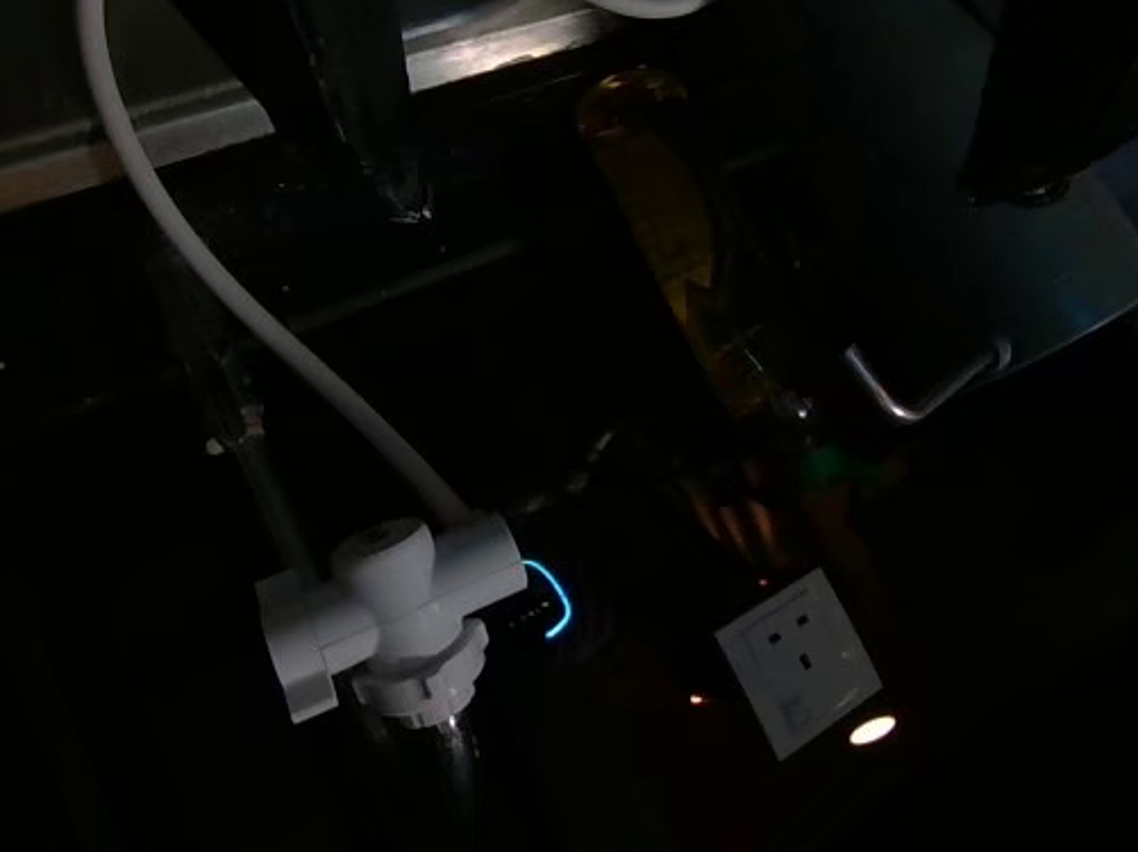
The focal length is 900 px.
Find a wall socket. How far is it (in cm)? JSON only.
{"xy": [796, 657], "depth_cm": 53.1}
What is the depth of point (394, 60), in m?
0.100
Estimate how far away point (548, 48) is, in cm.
49.3
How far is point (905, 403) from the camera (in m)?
0.341
